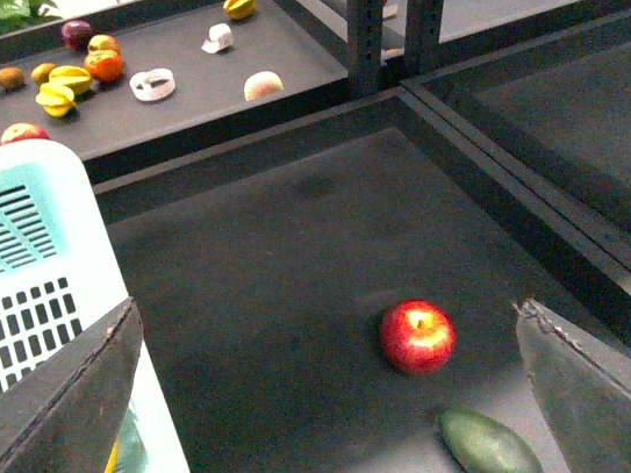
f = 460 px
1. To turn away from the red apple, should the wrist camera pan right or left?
left
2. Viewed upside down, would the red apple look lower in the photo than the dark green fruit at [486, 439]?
yes
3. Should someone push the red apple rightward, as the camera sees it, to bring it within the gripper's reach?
no
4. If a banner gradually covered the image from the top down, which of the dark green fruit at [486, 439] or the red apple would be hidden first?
the red apple
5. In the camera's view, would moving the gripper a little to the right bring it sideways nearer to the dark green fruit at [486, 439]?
yes
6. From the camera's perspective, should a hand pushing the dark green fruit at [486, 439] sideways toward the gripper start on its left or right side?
right
